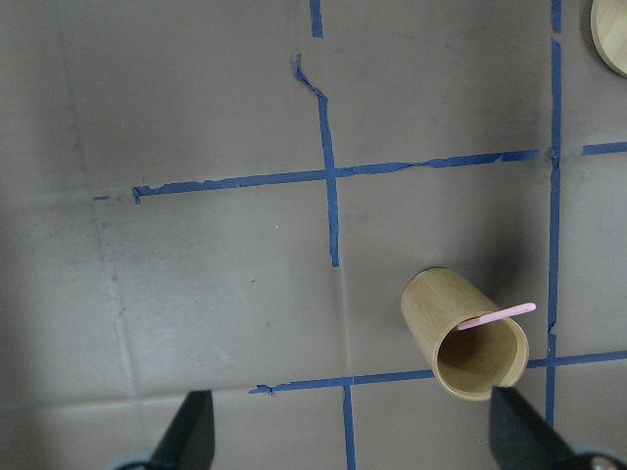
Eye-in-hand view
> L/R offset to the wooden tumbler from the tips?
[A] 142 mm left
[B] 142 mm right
[B] 142 mm right
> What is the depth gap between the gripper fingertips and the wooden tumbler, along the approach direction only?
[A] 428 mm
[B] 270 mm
[B] 270 mm
